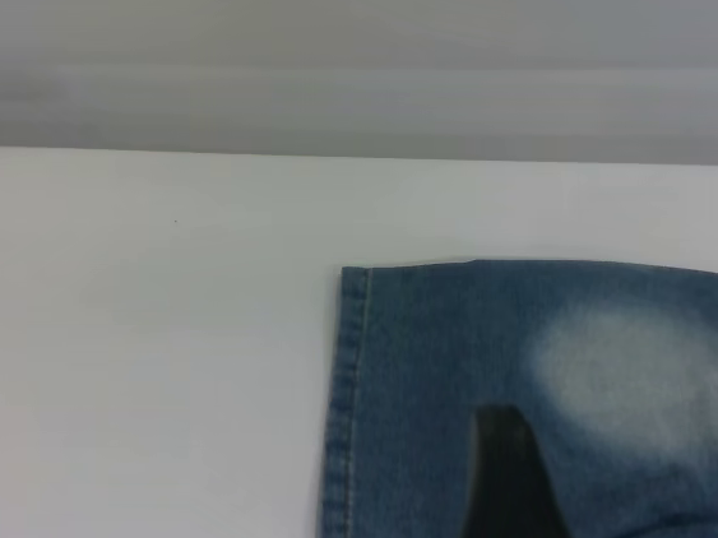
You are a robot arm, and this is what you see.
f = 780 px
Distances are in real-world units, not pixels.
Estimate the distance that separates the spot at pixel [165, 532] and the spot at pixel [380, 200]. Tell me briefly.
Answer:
Approximately 25.3 centimeters.
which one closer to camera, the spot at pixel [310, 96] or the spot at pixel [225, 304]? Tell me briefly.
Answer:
The spot at pixel [225, 304] sits closer.
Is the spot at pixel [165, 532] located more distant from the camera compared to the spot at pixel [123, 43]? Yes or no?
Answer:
No.
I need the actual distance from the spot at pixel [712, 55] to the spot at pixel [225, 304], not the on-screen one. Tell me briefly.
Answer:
38.4 centimeters
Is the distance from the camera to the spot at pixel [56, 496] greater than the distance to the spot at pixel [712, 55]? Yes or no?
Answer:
No.
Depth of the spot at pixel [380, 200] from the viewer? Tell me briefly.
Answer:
Around 53.9 centimeters.
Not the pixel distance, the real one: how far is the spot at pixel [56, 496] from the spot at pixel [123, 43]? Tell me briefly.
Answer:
They're about 28.9 centimeters apart.
